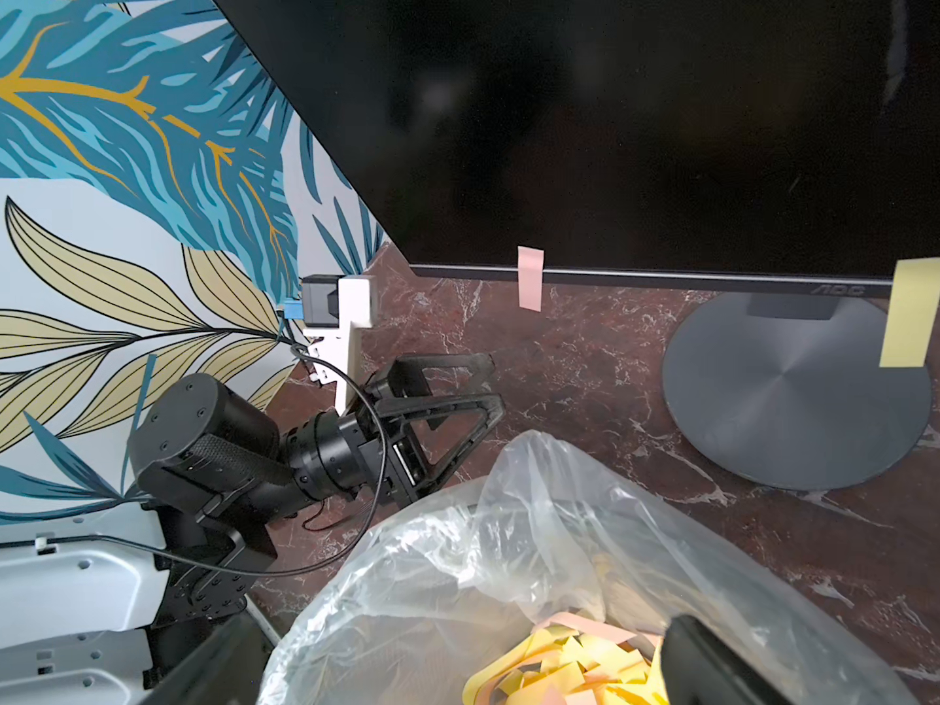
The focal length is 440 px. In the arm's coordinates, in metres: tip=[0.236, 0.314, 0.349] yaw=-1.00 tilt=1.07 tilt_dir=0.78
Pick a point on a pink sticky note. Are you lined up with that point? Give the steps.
Pink sticky note: at (529, 254)
Going straight down, the gripper lands at: (600, 675)
Offset right in the image ≈ 0.004 m
Offset up in the image ≈ 0.247 m
Image right, in the arm's axes = (cos(yaw), sin(yaw)) = (cos(-1.00), sin(-1.00)) = (0.540, -0.841)
Image up, in the arm's axes = (-sin(yaw), cos(yaw)) = (0.841, 0.540)
Move = offset right × image right + offset up × image up = 0.004 × (0.540, -0.841) + 0.247 × (0.841, 0.540) = (0.210, 0.130) m
New position = tip + move = (0.236, 0.314) + (0.210, 0.130) = (0.446, 0.444) m
Distance to move = √(0.210² + 0.130²) = 0.247 m
Lined up (within 0.02 m)? 0.247 ≥ 0.02, so no
